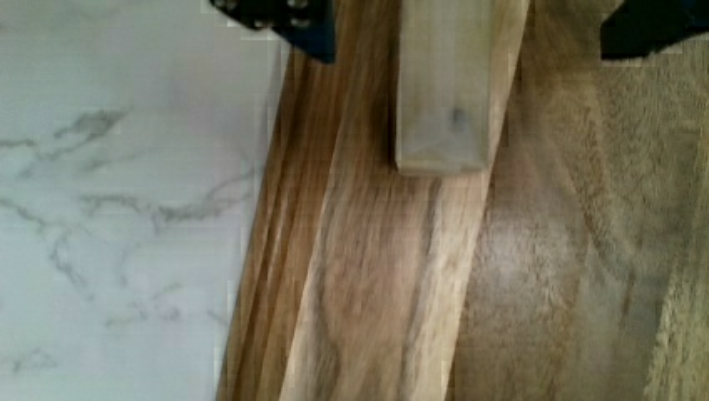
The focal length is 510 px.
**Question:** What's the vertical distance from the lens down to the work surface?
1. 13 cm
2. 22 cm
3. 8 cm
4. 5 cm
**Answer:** 2. 22 cm

